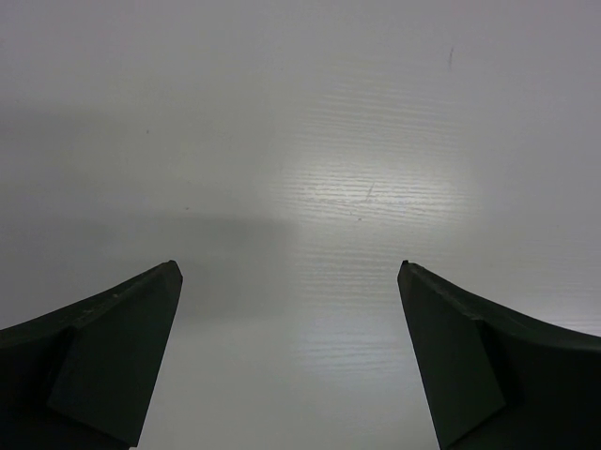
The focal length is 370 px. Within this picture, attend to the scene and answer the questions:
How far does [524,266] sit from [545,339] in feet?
0.864

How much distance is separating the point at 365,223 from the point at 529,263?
0.147 meters

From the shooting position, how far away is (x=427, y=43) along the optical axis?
255 mm

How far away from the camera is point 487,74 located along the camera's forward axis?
0.268 meters

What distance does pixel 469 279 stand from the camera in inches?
11.25

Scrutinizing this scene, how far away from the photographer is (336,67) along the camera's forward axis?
24.4cm

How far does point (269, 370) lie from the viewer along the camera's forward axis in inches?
10.24

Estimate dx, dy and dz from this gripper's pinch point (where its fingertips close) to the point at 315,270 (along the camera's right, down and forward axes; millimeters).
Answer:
(15, 13, 109)

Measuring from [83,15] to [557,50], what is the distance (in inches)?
12.88

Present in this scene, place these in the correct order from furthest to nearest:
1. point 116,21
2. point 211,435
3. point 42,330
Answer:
point 211,435, point 116,21, point 42,330

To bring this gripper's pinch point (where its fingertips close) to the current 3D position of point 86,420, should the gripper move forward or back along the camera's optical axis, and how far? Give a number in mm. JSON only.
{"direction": "back", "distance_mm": 62}

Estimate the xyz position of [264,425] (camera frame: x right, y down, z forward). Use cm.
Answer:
(-2.9, 14.5, 26.5)

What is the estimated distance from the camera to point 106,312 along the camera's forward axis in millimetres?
95

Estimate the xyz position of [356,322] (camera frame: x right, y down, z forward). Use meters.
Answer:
(0.038, 0.072, 0.270)

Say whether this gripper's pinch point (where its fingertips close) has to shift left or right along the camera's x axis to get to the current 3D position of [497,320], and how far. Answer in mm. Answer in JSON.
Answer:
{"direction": "right", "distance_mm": 51}

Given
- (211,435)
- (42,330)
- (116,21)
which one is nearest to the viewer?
(42,330)

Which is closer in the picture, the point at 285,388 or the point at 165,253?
the point at 165,253

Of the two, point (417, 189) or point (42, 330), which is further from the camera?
point (417, 189)

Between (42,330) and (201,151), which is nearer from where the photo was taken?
(42,330)

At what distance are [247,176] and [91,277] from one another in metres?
0.116

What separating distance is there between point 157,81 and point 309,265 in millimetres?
153

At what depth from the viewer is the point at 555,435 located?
0.205 ft

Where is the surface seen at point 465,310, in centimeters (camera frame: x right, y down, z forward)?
(4.0, 2.1, 9.1)

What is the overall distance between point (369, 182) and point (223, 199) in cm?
10.1

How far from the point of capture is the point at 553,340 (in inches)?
2.64

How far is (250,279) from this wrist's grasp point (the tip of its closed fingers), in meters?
0.106

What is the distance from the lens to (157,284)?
12.8 cm
